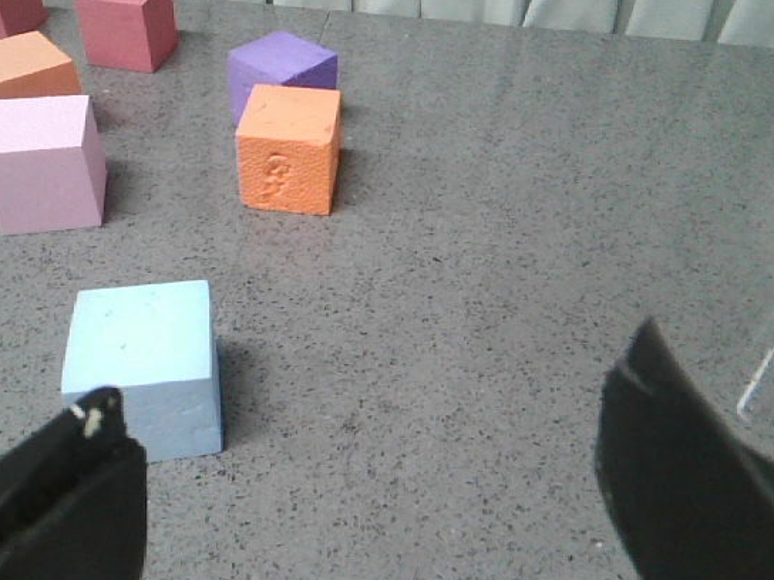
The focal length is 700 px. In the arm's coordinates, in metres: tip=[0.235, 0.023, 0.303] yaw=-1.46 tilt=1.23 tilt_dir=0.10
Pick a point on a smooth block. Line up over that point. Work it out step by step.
Smooth block: pixel (142, 340)
Going straight down, the gripper lands: below the image
Error right in the image ≈ -0.095 m
Error up in the image ≈ 0.138 m
Image right, in the arm's axes = (cos(yaw), sin(yaw)) = (cos(-1.46), sin(-1.46)) = (0.111, -0.994)
Image up, in the arm's axes = (-sin(yaw), cos(yaw)) = (0.994, 0.111)
Move = error right × image right + error up × image up = -0.095 × (0.111, -0.994) + 0.138 × (0.994, 0.111) = (0.127, 0.110) m
New position = tip + move = (0.235, 0.023) + (0.127, 0.110) = (0.362, 0.133) m
Length of the move = √(0.127² + 0.110²) = 0.168 m
Already lined up (within 0.02 m)? 0.168 ≥ 0.02, so no
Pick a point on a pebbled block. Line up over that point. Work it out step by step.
Pebbled block: pixel (288, 134)
Going straight down, the gripper lands: below the image
Error right in the image ≈ -0.042 m
Error up in the image ≈ 0.302 m
Image right, in the arm's axes = (cos(yaw), sin(yaw)) = (cos(-1.46), sin(-1.46)) = (0.111, -0.994)
Image up, in the arm's axes = (-sin(yaw), cos(yaw)) = (0.994, 0.111)
Move = error right × image right + error up × image up = -0.042 × (0.111, -0.994) + 0.302 × (0.994, 0.111) = (0.296, 0.075) m
New position = tip + move = (0.235, 0.023) + (0.296, 0.075) = (0.531, 0.098) m
Length of the move = √(0.296² + 0.075²) = 0.305 m
Already lined up (within 0.02 m)? 0.305 ≥ 0.02, so no
